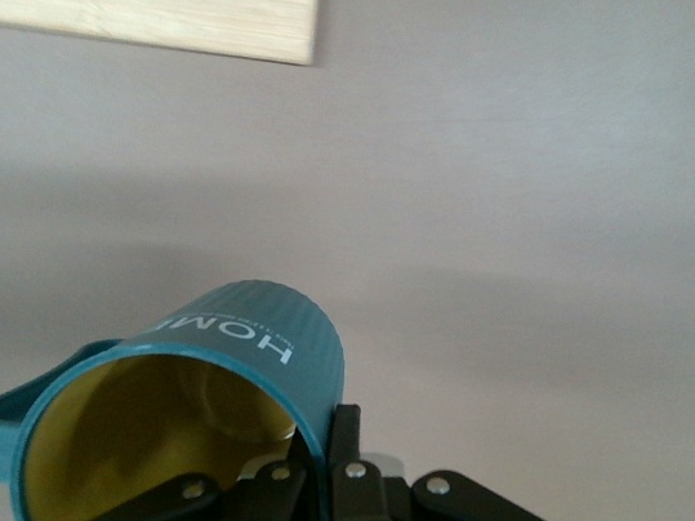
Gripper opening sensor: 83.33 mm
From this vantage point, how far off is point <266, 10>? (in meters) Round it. roughly 0.32m
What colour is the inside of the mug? Yellow
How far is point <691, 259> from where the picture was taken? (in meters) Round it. roughly 0.37m
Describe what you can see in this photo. A teal mug with a yellow inside and white lettering is at the lower left, with its open end facing the camera. Black gripper fingers with metal screws are at the bottom, with one part reaching into the mug and another outside it. The background is a plain grey surface, and the corner of a pale wooden piece shows at the top left.
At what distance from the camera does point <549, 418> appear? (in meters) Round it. roughly 0.40m
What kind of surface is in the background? A plain, light grey surface
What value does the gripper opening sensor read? 83.33 mm
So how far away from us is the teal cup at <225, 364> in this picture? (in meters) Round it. roughly 0.12m
